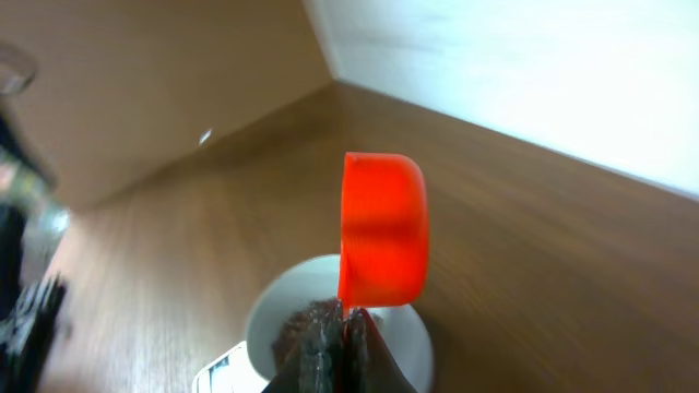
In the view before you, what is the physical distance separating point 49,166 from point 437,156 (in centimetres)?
92.2

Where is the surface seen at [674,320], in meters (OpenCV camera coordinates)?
(0.255, 0.097, 0.273)

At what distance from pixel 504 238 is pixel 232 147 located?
0.718 metres

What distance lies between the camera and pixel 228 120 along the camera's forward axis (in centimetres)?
100.1

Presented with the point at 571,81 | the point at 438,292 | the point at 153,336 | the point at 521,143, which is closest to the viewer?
the point at 438,292

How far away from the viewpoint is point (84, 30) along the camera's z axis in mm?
793

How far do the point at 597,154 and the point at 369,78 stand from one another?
57.0 cm

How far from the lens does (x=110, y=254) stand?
67.1 centimetres

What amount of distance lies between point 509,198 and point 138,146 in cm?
90.7

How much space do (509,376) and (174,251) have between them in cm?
53.2

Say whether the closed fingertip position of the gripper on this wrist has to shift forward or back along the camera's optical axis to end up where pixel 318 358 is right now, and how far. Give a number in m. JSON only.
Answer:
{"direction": "back", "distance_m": 0.029}

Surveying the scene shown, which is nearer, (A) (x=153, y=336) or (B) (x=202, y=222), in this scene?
(A) (x=153, y=336)

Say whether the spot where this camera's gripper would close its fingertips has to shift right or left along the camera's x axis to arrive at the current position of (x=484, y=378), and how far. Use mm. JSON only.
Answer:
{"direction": "right", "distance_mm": 112}

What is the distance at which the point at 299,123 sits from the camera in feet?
2.891

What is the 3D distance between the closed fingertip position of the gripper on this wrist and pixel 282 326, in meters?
0.246

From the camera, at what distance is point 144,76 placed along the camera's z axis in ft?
2.875

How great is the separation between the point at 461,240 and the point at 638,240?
164mm

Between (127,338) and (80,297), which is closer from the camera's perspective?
(127,338)

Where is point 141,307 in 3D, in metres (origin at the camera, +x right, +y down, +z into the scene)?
(-0.296, 0.161, 0.508)

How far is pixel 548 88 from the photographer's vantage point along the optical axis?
44.1 centimetres

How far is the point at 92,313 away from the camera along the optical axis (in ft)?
1.766

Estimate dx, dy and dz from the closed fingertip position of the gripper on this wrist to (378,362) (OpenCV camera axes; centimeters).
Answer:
(0.6, -0.5, -3.1)

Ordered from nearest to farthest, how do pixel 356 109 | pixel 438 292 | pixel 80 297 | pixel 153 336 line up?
1. pixel 438 292
2. pixel 153 336
3. pixel 80 297
4. pixel 356 109

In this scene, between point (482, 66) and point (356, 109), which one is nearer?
point (482, 66)

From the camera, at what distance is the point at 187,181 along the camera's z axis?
83.1cm

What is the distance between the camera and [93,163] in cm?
89.9

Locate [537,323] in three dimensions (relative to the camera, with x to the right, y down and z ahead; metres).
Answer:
(0.166, 0.110, 0.304)
